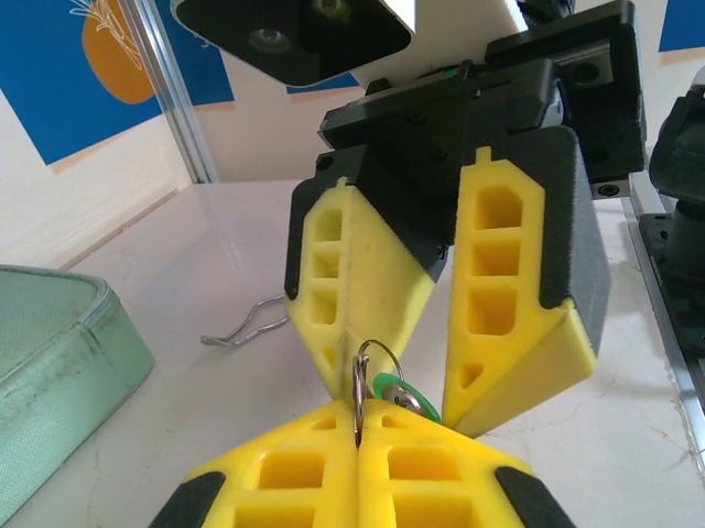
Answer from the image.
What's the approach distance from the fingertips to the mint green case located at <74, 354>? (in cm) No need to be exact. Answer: 19
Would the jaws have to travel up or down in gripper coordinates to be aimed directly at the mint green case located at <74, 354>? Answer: down
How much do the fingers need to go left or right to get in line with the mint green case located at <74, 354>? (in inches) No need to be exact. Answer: left by 8
